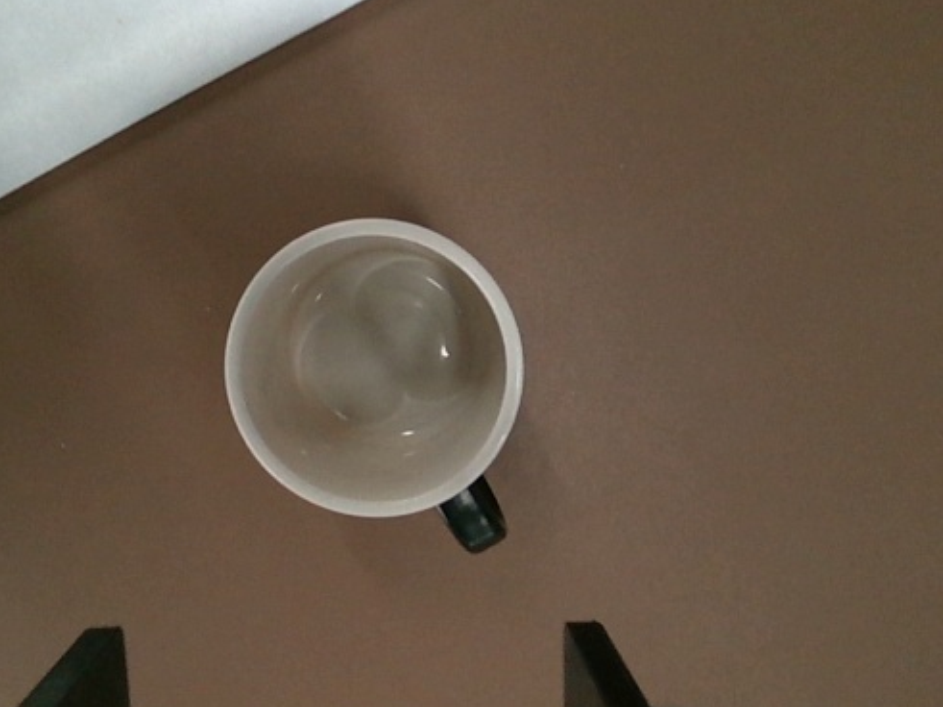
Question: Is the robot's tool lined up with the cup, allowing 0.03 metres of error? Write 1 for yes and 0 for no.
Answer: 0

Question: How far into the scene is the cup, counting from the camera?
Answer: 0.323 metres

